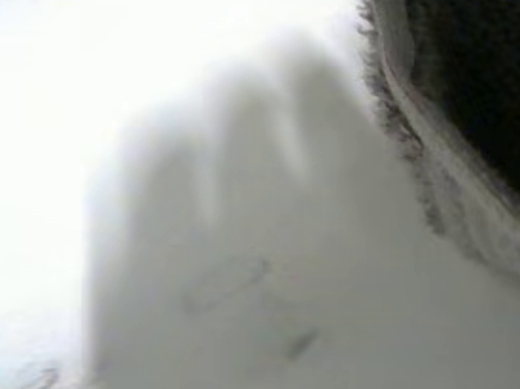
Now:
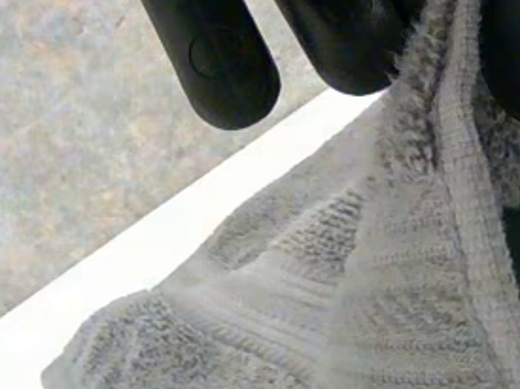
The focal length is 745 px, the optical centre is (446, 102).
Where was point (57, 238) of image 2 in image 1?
out of view
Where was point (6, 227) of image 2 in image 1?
out of view
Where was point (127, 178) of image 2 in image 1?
out of view
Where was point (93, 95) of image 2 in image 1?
out of view
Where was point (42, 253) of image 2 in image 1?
out of view
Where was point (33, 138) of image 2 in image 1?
out of view
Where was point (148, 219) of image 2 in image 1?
out of view
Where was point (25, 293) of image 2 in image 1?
out of view
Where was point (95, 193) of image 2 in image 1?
out of view
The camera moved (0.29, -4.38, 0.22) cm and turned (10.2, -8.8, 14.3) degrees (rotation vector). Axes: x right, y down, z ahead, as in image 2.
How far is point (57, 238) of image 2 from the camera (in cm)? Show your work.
Same point in image 1: out of view, so can't triangulate
Estimated depth ~ 63.3 cm
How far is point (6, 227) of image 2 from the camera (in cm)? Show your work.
Same point in image 1: out of view, so can't triangulate
Estimated depth ~ 61.9 cm
